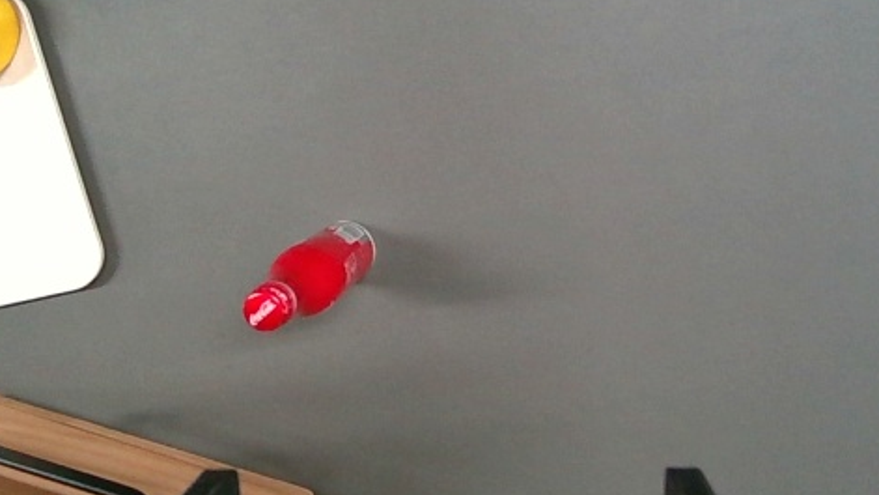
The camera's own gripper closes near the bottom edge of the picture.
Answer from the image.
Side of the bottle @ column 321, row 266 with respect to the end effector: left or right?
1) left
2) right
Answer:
1
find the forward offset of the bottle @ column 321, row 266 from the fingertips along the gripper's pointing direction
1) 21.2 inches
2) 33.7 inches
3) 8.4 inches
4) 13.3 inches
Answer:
4
